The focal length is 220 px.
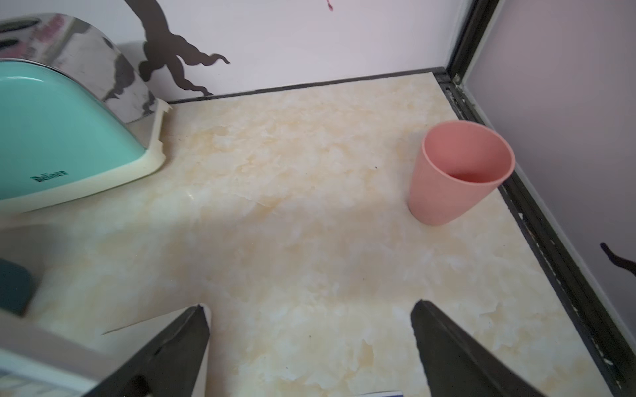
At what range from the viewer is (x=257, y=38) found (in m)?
0.451

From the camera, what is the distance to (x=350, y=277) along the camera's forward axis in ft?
0.867

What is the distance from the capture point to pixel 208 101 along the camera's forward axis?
486 millimetres

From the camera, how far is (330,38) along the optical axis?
453 mm

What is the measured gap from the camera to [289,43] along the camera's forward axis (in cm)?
45.8

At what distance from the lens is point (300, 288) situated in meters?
0.264

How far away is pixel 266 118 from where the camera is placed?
434mm

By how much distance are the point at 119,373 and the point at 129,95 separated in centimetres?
42.9

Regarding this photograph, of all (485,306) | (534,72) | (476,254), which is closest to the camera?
(485,306)

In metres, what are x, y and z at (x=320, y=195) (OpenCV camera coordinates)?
(0.015, 0.005, 0.329)

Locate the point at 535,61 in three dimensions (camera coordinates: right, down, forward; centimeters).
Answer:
(32.6, -17.4, 32.1)

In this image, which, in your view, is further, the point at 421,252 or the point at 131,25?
the point at 131,25

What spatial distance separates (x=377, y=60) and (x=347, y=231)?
37.7 cm

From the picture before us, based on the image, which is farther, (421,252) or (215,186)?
(215,186)

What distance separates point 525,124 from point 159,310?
0.571m

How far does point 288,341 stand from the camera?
0.778 feet

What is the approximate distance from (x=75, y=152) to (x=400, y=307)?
0.473 m
